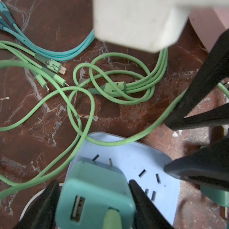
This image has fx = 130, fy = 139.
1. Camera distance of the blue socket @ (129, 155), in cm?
Its depth is about 11.6 centimetres.
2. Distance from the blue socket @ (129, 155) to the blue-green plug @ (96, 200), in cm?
Estimated: 5.5 centimetres.
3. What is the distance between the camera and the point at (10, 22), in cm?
Estimated at 13.4 centimetres.
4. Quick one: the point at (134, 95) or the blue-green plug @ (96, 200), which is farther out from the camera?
The point at (134, 95) is the more distant one.
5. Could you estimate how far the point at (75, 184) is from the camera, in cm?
Depth: 6.6 centimetres.
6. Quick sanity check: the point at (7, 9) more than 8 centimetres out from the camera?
yep
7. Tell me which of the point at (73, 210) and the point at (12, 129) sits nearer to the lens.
Should be the point at (73, 210).
